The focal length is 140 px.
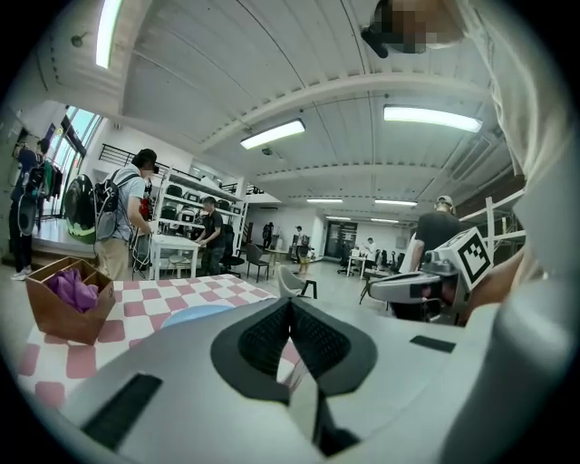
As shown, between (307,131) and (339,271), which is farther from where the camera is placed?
(339,271)

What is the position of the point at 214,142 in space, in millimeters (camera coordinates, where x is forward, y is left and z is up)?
(2304, 1528, 1800)

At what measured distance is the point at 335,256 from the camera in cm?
580.7

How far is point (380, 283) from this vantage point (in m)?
0.17

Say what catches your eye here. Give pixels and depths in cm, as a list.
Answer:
- plate (193, 314): 29.8 cm

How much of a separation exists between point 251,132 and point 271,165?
4.069 feet

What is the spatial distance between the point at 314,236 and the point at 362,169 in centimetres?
315.5

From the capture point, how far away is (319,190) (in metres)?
4.62

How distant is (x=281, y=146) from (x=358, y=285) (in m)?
4.26

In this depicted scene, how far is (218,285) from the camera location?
57.5 cm

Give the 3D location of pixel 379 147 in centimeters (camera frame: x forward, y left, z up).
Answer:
(201.0, -164.7, 153.3)

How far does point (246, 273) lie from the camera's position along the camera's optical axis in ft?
10.90

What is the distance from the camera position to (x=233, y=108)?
163.9cm

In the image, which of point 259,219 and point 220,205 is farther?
point 259,219

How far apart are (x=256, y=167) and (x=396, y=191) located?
13.851 feet

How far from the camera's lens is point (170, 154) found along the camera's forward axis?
15.904 feet

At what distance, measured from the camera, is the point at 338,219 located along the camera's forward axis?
19.253ft

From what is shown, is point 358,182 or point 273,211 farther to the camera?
point 273,211
